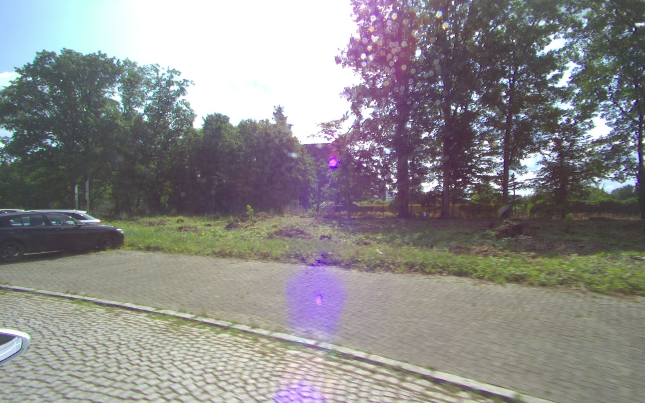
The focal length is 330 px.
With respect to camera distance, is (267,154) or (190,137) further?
(190,137)

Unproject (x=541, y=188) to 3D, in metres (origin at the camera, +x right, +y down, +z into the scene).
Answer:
(22.85, -1.89, 34.46)

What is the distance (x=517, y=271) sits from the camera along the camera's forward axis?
23.9 feet

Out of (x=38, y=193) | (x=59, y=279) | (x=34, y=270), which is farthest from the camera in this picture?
(x=38, y=193)

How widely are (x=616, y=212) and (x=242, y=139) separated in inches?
2013

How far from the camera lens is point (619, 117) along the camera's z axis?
117ft

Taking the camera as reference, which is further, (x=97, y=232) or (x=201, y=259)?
(x=97, y=232)

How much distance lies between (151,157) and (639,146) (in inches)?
2445

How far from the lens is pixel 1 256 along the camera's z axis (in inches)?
415

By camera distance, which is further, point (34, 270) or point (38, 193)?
point (38, 193)

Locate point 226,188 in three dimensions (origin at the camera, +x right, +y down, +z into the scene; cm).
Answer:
(-1651, -315, 5673)

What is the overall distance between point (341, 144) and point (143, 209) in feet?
114

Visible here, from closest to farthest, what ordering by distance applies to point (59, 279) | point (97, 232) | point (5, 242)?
point (59, 279) < point (5, 242) < point (97, 232)

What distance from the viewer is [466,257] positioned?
8607 millimetres

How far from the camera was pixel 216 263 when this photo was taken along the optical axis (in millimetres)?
9400

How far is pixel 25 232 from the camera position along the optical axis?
10256 millimetres

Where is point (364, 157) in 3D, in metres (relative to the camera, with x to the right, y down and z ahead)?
(5.49, -6.44, 43.61)

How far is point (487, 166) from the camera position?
106 ft

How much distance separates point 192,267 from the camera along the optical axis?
29.0 ft

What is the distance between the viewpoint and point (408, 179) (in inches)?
1475

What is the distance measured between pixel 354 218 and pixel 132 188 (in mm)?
30826

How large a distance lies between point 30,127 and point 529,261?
5705 centimetres

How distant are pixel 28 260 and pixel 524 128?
36493 millimetres
